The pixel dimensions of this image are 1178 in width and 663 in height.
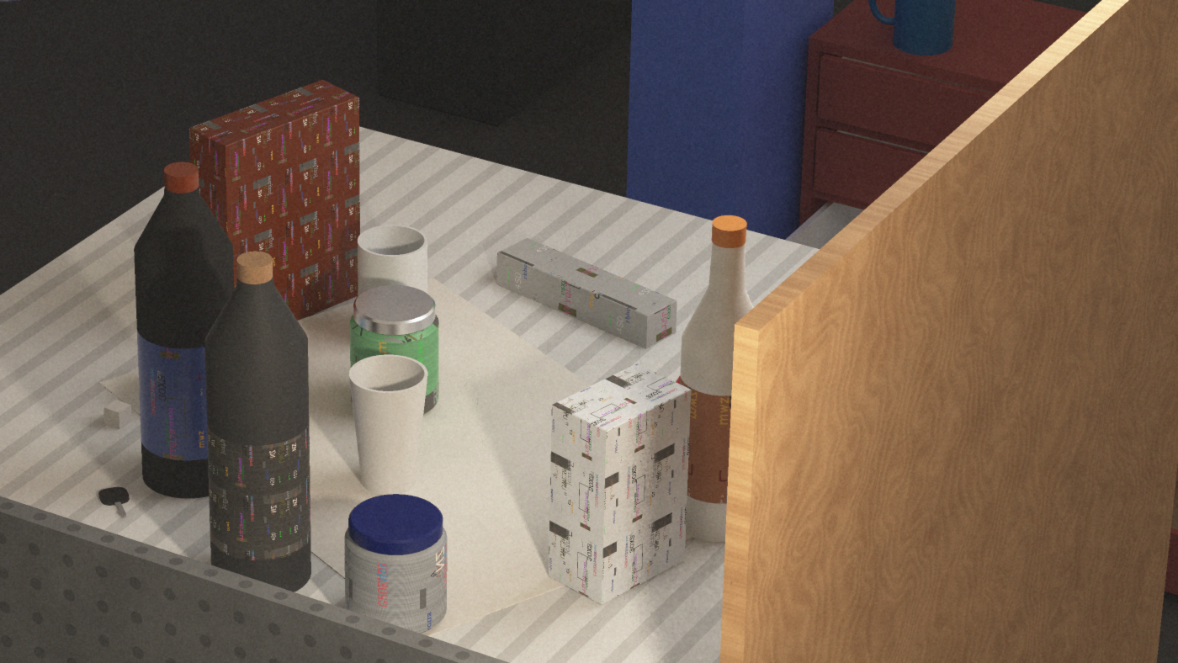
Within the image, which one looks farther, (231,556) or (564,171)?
(564,171)

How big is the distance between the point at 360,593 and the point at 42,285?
724 mm

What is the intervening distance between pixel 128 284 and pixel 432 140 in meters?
2.231

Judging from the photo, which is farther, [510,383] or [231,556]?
[510,383]

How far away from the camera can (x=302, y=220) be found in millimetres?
3866

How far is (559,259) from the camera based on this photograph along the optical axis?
13.000 ft

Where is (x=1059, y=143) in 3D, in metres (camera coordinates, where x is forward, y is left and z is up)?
(3.426, -0.406, 0.162)

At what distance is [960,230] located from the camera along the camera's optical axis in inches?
128.47

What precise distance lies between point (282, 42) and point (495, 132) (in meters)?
0.481

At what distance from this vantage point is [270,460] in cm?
339.9

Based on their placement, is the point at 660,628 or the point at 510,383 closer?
the point at 660,628

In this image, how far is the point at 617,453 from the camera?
3404mm

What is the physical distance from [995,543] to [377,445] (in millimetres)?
563

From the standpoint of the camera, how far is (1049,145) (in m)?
3.404

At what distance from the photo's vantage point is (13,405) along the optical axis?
3.756 m

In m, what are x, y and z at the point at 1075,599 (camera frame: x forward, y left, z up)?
(3.795, -0.465, -0.256)

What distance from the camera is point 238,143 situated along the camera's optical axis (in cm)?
376.7

